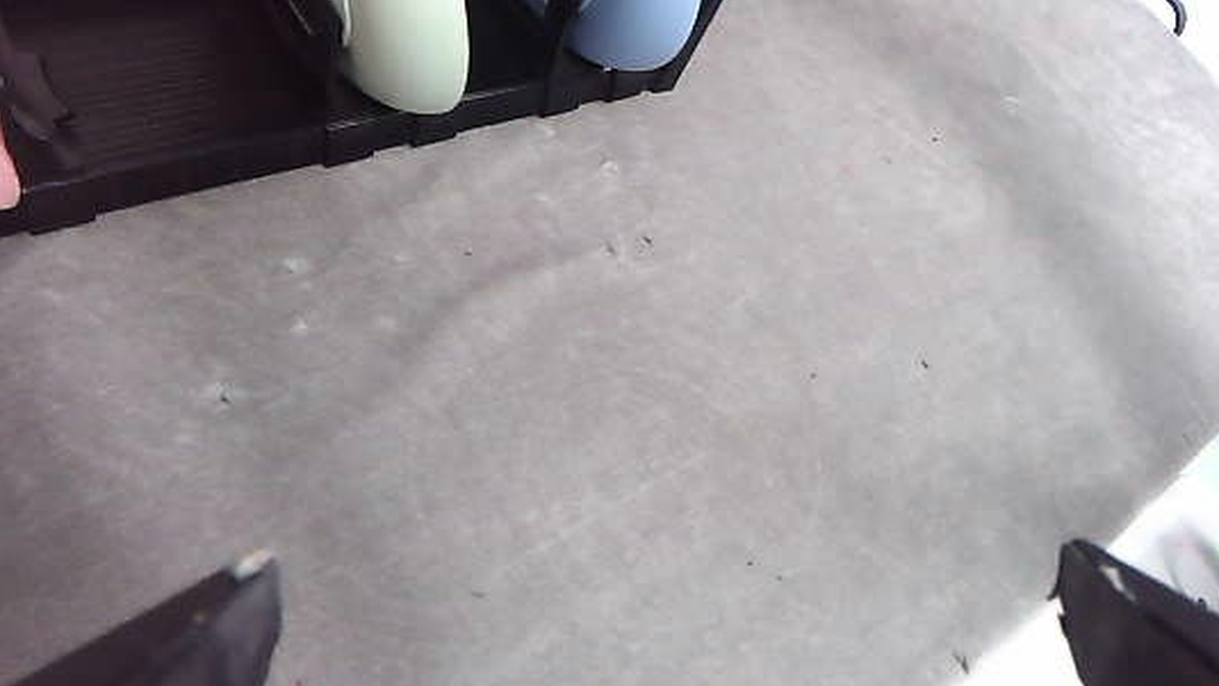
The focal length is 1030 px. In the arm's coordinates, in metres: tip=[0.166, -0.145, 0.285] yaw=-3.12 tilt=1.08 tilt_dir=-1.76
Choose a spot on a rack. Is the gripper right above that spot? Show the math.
Rack: pixel (176, 55)
Where the gripper would land: below the picture
Gap right in the picture ≈ -0.145 m
Gap up in the picture ≈ 0.332 m
Picture right, in the arm's axes = (cos(yaw), sin(yaw)) = (cos(-3.12), sin(-3.12)) = (-1.000, -0.022)
Picture up, in the arm's axes = (-sin(yaw), cos(yaw)) = (0.022, -1.000)
Move = gap right × picture right + gap up × picture up = -0.145 × (-1.000, -0.022) + 0.332 × (0.022, -1.000) = (0.152, -0.329) m
New position = tip + move = (0.166, -0.145) + (0.152, -0.329) = (0.318, -0.474) m
Length of the move = √(0.152² + (-0.329)²) = 0.362 m
Lined up (within 0.02 m)? 0.362 ≥ 0.02, so no
